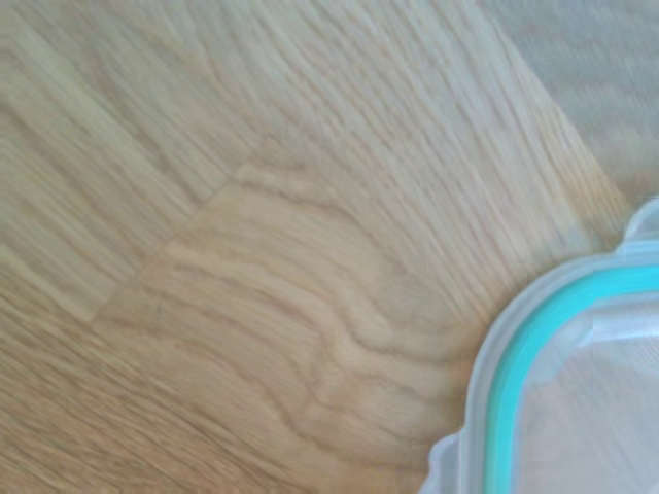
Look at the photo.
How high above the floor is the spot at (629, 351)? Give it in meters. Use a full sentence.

Measured up from the floor, the spot at (629, 351) is at 0.000 metres.

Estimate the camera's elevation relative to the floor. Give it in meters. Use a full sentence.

The camera is 0.120 metres above the floor.

